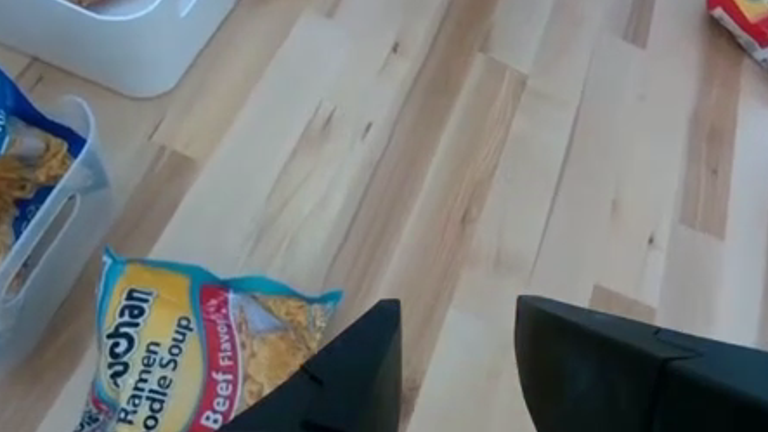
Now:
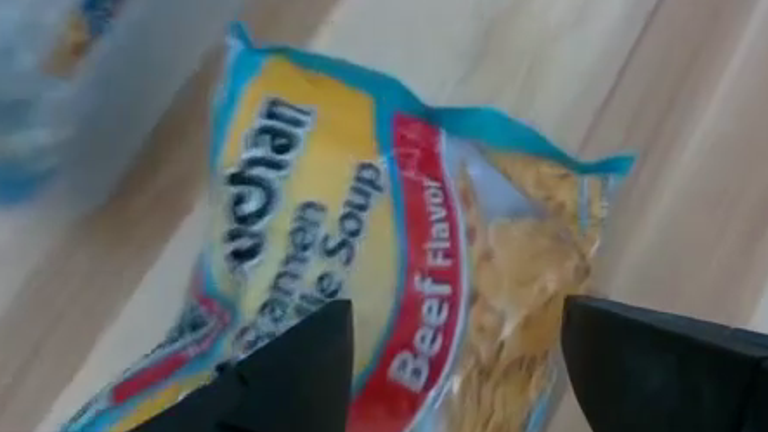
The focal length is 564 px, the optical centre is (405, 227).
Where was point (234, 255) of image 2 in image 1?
[113, 375]
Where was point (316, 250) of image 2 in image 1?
[156, 366]
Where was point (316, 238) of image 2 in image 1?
[156, 360]
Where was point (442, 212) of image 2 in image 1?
[226, 337]
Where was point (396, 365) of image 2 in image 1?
[204, 418]
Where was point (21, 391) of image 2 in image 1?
out of view
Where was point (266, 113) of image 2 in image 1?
[127, 297]
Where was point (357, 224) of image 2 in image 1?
[179, 349]
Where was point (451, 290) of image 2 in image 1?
[233, 376]
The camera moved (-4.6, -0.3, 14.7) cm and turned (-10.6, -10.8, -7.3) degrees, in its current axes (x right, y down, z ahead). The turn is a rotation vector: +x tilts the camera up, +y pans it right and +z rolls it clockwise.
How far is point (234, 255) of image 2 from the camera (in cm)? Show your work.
Match in image 1: (113, 375)
Lens distortion: small
Corrected for the turn = (113, 375) rotated by (10.6, 10.8, 7.3) degrees = (234, 233)
Shift in y = 233 - 255 = -22 px
Pixels from centre = 233 - 227 = 6 px
Depth = (focal length * move down - pixels from centre * move ahead) / shift = (564 * (-0.3) - 6 * 14.7) / (-22) = (-169.2 - 88.2) / (-22) = -257.4 / (-22) = 11.7 cm
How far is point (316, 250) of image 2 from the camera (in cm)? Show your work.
Match in image 1: (156, 366)
Lens distortion: small
Corrected for the turn = (156, 366) rotated by (10.6, 10.8, 7.3) degrees = (271, 230)
Shift in x = 271 - 316 = -45 px
Pixels from centre = 271 - 405 = -134 px
Depth = (focal length * move right - pixels from centre * move ahead) / shift = (564 * (-4.6) - (-134) * 14.7) / (-45) = (-2594.4 - (-1969.8)) / (-45) = -624.6 / (-45) = 13.9 cm
